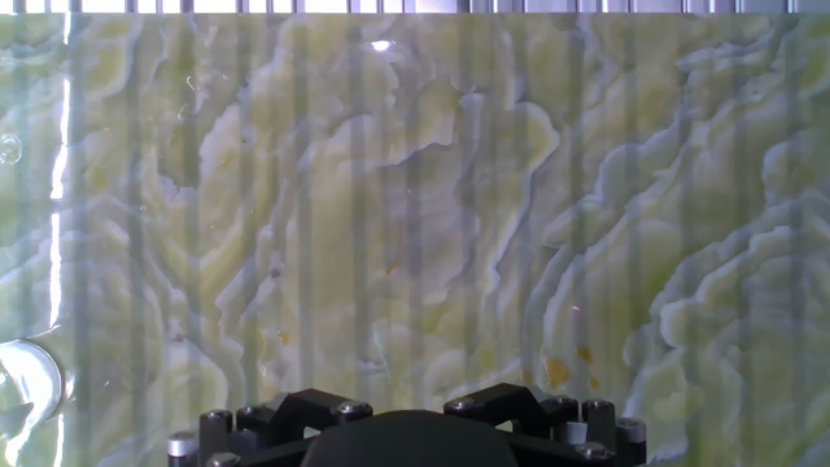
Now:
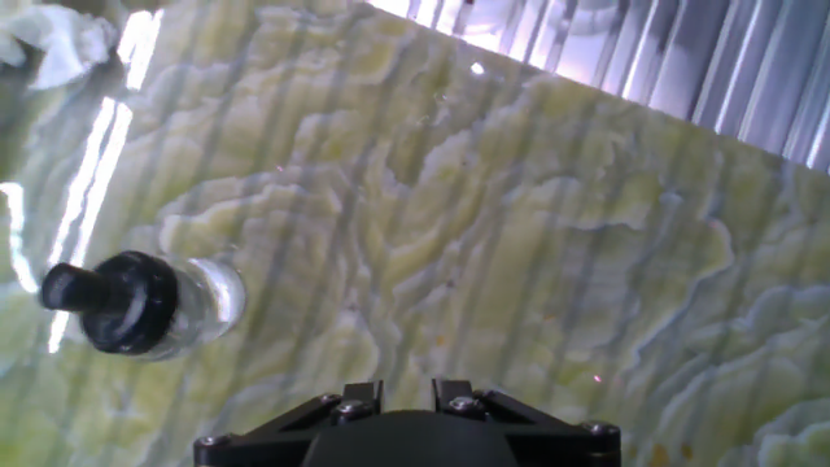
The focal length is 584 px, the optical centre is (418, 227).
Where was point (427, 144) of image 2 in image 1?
[196, 135]
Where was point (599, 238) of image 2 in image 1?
[414, 167]
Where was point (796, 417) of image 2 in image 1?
[688, 276]
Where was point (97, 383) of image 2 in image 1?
out of view
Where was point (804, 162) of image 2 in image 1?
[599, 9]
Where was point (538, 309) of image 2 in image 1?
[378, 264]
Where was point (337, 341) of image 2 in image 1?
[176, 379]
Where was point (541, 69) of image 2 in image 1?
[288, 13]
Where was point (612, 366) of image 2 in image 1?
[474, 294]
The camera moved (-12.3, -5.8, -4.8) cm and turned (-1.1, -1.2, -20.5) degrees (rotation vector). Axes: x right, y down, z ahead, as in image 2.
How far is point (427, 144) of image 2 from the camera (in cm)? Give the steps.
In image 1: (196, 135)
Lens distortion: small
Corrected for the turn = (196, 135) rotated by (1.1, 1.2, 20.5) degrees = (257, 55)
Shift in x = 257 − 427 = -170 px
Pixels from centre = 257 − 418 = -161 px
Depth = (focal length × move right − pixels from centre × move ahead) ÷ shift = (584 × (-12.3) − (-161) × (-4.8)) ÷ (-170) = (-7183.2 − 772.8) ÷ (-170) = -7956 ÷ (-170) = 46.8 cm
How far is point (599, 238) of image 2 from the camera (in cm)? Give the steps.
In image 1: (414, 167)
Lens distortion: small
Corrected for the turn = (414, 167) rotated by (1.1, 1.2, 20.5) degrees = (449, 160)
Shift in x = 449 − 599 = -150 px
Pixels from centre = 449 − 418 = 31 px
Depth = (focal length × move right − pixels from centre × move ahead) ÷ shift = (584 × (-12.3) − 31 × (-4.8)) ÷ (-150) = (-7183.2 − (-148.8)) ÷ (-150) = -7034.4 ÷ (-150) = 46.9 cm
